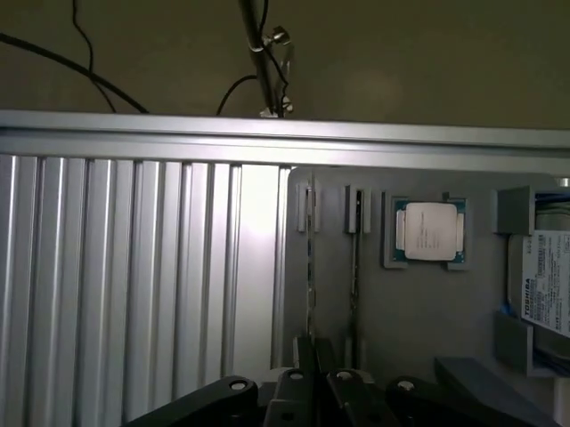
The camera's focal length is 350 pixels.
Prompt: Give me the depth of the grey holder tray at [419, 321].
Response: about 26.4 cm

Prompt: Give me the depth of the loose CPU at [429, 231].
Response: about 25.2 cm

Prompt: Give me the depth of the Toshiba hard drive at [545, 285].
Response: about 21.7 cm

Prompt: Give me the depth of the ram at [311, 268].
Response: about 26.6 cm

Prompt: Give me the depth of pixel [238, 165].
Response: about 28.2 cm

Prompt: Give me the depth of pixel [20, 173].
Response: about 28.1 cm

